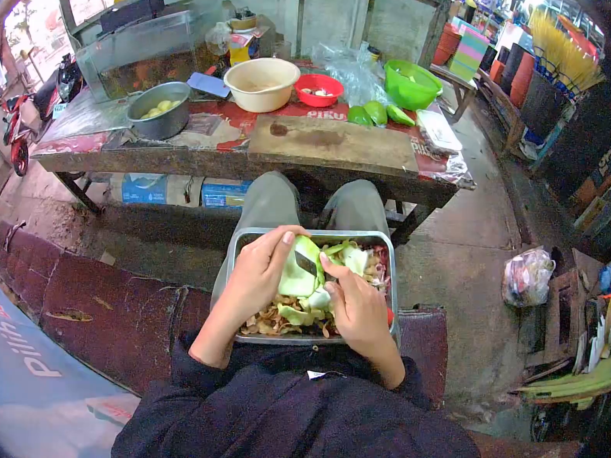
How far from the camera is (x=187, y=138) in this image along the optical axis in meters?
0.559

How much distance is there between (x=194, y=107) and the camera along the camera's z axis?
62.9 cm

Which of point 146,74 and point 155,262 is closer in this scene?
point 146,74

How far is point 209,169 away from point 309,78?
44.4 cm

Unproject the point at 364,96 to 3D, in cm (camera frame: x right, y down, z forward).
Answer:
(19.6, -42.9, 67.3)

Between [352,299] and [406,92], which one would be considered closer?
[352,299]

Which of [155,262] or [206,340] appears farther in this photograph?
[155,262]

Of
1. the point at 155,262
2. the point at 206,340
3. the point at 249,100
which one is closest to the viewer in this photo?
the point at 206,340

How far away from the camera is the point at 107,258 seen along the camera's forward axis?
1013 mm

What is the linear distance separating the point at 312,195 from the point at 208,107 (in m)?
0.437

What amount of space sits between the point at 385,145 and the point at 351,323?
17.71 inches

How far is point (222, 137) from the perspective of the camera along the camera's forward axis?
1.865 ft

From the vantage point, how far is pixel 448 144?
1.906 ft

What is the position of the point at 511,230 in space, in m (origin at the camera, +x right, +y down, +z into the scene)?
(1.613, 0.025, 1.336)

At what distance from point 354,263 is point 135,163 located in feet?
2.447

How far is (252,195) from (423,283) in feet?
3.354

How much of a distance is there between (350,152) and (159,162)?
1.907 ft

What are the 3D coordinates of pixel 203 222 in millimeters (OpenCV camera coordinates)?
(-466, -27, 1027)

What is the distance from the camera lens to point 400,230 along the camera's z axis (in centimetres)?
99.4

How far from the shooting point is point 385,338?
303mm

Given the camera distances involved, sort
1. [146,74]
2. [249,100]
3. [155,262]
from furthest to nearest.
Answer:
[155,262], [146,74], [249,100]

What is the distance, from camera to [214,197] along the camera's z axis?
1.000m

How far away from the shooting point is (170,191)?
0.970 metres
